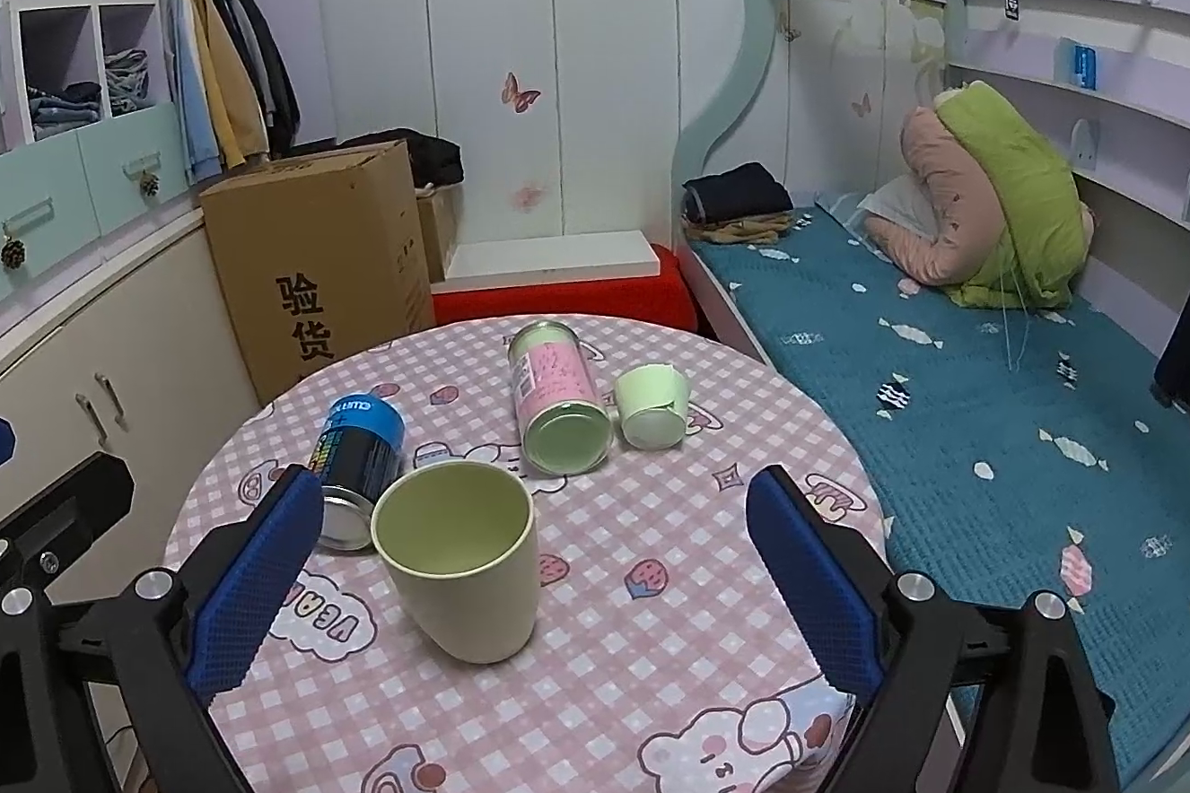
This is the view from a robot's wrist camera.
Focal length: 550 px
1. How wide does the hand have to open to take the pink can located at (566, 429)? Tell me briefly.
Around 6.3 cm, I'd say.
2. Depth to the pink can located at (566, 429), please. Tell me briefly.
Roughly 39.4 cm from the viewpoint.
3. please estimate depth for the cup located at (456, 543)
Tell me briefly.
30.1 cm, roughly.
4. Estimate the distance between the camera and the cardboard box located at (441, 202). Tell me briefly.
I'd say 164.1 cm.
